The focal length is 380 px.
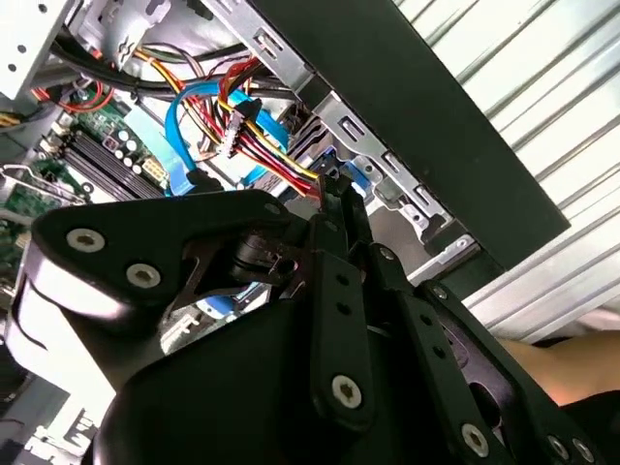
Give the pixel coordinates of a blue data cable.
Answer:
(179, 136)

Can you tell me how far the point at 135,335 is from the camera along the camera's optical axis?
7.1 cm

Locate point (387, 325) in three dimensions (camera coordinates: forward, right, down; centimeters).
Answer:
(10.0, 2.0, 2.5)

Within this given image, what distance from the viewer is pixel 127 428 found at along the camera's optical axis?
5.2cm

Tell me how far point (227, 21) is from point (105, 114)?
22.1 cm

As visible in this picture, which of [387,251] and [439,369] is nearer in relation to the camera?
[439,369]

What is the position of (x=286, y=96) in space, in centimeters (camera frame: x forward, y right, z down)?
(25.2, -1.5, -8.8)

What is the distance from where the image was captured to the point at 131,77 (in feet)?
0.866

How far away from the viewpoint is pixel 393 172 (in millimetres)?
171

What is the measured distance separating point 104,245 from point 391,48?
122mm

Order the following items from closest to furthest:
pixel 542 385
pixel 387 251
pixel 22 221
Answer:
pixel 387 251 → pixel 22 221 → pixel 542 385

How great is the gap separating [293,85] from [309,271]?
9.1 cm

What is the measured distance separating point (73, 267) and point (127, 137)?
28.9 cm

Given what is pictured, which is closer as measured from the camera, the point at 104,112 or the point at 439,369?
the point at 439,369

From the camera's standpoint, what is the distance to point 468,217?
0.175 metres

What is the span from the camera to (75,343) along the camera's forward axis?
6.7 centimetres

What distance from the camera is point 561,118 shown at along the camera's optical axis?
12.71 inches

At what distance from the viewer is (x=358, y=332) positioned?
0.078 meters
